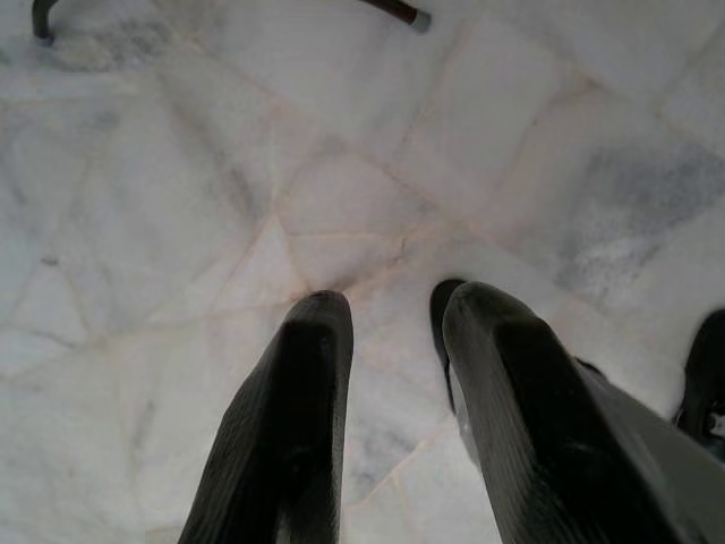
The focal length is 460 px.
[request] whats closer to the camera the surface at (x=146, y=314) or the surface at (x=698, y=364)
[A] the surface at (x=698, y=364) [B] the surface at (x=146, y=314)
[reply] A
[request] What is the distance between the camera and the surface at (x=497, y=101)?
[A] 0.31 m [B] 0.16 m [C] 1.29 m [D] 0.64 m
[reply] D
[request] In three-dimensional space, how far apart are the surface at (x=454, y=30) and the surface at (x=309, y=138)?
[A] 0.50 m [B] 0.25 m [C] 0.97 m [D] 0.13 m
[reply] B
[request] Please give distance of the surface at (x=698, y=364) from the surface at (x=497, y=101).
[A] 0.26 m [B] 0.44 m
[reply] B
